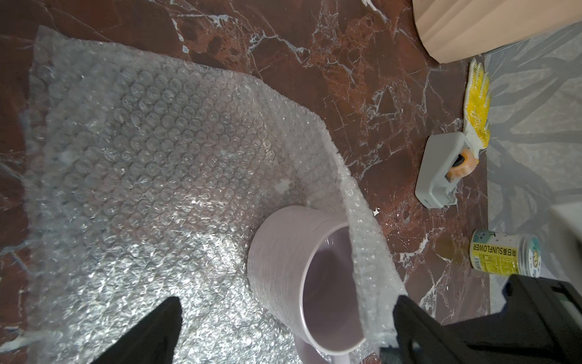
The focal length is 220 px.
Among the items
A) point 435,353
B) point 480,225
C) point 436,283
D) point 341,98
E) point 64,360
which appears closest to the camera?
point 435,353

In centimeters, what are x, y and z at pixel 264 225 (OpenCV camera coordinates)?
(-2.6, 4.0, 21.2)

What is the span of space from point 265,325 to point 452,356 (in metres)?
0.194

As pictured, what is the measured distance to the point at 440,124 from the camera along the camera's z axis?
16.63 inches

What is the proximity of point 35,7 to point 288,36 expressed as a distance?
20.4cm

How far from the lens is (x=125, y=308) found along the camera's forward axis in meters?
0.161

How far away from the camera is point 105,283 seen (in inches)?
6.12

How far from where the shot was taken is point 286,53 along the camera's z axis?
24.6 cm

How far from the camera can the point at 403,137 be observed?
1.174 feet

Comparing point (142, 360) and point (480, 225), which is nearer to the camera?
point (142, 360)

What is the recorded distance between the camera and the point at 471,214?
0.479 m

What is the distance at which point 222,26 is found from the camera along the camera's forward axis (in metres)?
0.208

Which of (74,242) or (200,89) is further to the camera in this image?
(200,89)

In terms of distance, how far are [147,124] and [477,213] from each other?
0.630m

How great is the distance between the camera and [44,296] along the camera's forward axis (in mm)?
139

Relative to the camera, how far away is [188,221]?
0.610 feet

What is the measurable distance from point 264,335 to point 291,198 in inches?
5.19

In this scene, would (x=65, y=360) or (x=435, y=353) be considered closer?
(x=435, y=353)

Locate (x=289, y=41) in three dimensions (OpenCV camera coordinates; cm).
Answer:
(-0.2, -15.0, 24.9)

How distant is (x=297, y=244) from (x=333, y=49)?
242mm

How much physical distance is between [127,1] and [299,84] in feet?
0.543

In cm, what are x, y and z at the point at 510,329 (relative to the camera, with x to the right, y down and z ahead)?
(11.4, 7.2, 11.6)

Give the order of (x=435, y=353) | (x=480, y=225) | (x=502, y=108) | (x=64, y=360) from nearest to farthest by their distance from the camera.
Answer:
(x=435, y=353), (x=64, y=360), (x=480, y=225), (x=502, y=108)
